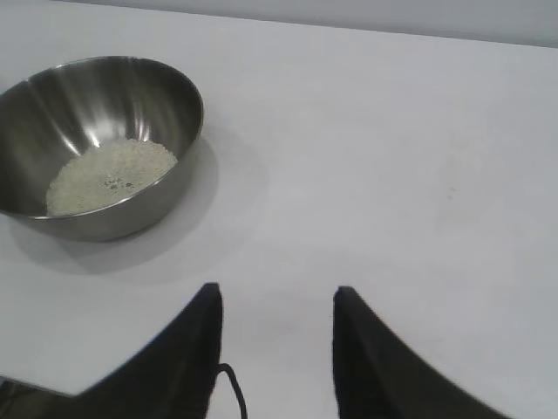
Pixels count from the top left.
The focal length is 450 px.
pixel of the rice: (109, 172)
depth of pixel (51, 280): 15.3 inches
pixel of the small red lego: not in frame
